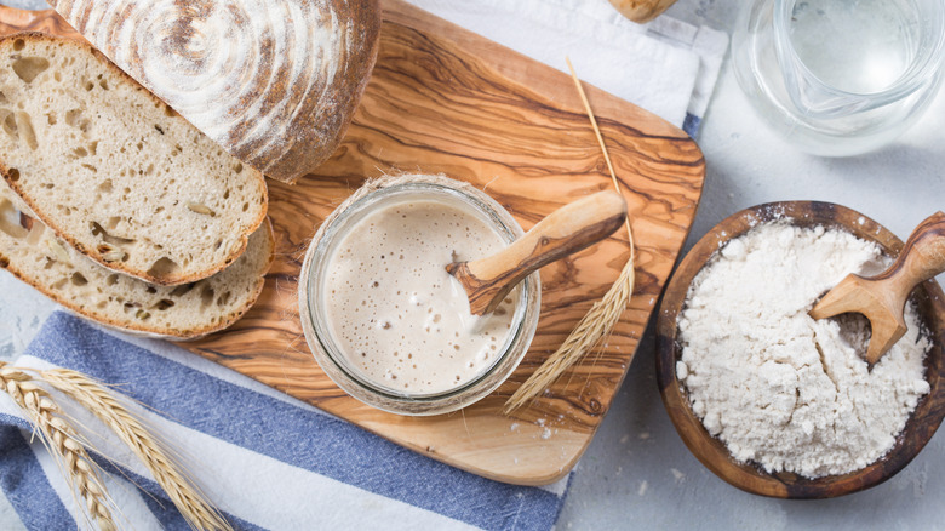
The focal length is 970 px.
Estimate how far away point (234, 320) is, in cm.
43.9
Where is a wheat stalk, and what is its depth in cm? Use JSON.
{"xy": [597, 310], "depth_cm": 42.5}
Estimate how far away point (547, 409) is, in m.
0.435
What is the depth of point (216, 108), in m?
0.408
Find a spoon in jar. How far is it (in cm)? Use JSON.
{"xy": [539, 249], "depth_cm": 34.4}
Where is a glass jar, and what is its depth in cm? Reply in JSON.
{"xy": [326, 333], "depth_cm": 39.7}
